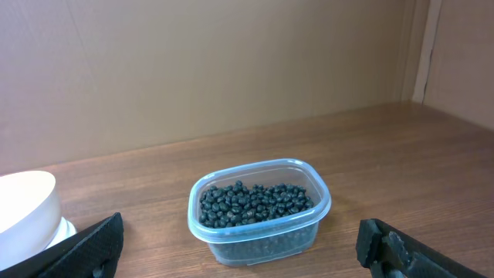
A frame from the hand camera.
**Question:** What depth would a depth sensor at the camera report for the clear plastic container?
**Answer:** Around 26.3 cm

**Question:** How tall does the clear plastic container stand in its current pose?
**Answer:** Around 7.3 cm

